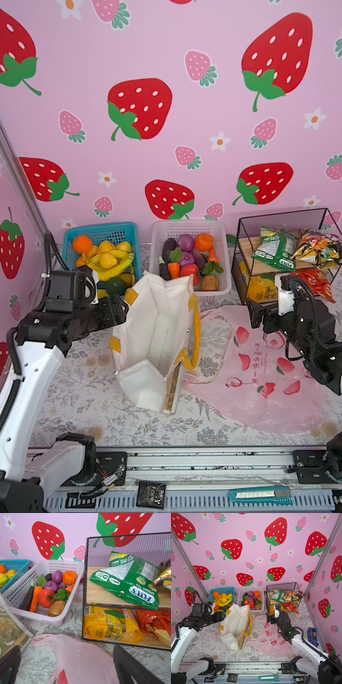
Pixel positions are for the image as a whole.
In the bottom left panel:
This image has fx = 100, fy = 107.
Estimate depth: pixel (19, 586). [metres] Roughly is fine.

0.37 metres.

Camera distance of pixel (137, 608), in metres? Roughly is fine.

0.22 metres.

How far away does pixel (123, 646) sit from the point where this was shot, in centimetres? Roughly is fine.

33 centimetres.

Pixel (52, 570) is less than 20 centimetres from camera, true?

Nope.

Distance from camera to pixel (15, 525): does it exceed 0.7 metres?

Nope.

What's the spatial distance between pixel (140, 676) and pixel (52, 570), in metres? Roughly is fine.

0.55 metres.

